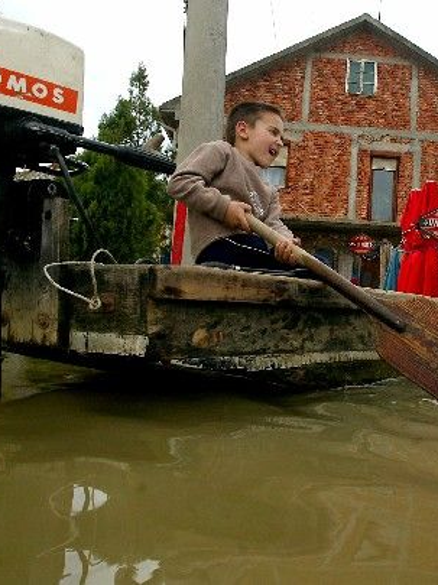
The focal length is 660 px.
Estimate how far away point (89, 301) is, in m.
2.328
